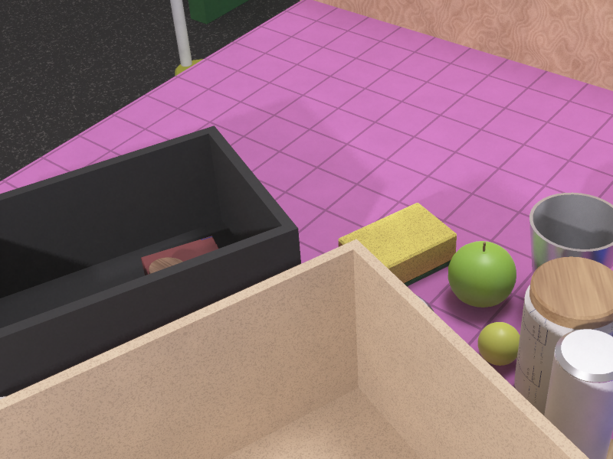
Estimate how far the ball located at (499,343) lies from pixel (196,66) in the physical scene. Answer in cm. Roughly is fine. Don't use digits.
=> sixty-eight centimetres
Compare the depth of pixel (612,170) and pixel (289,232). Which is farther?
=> pixel (612,170)
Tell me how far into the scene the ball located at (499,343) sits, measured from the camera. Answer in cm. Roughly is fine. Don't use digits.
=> eighty-three centimetres
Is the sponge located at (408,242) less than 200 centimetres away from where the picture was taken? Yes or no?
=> yes
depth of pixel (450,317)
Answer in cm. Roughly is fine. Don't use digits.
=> ninety-one centimetres
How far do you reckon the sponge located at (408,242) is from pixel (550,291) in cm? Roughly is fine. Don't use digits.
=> twenty-two centimetres
